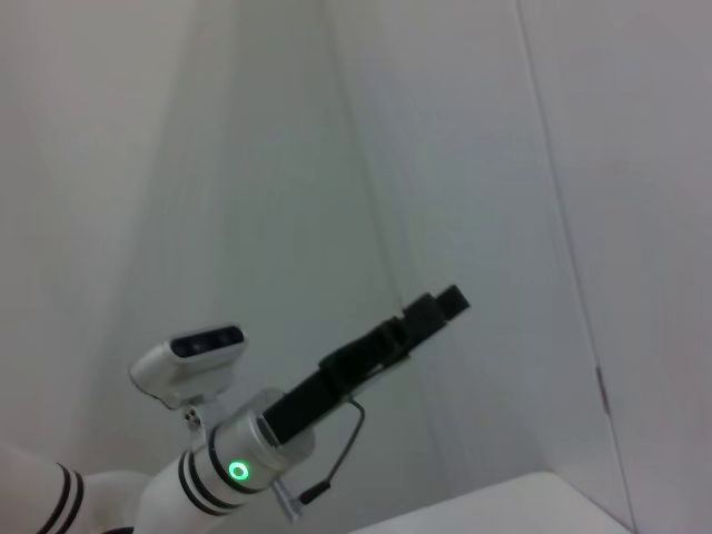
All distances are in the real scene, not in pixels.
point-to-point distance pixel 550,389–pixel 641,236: 24 cm
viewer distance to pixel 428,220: 86 cm
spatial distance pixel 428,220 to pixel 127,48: 49 cm
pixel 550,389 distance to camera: 68 cm
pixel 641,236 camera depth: 48 cm
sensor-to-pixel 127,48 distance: 94 cm
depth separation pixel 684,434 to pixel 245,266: 52 cm
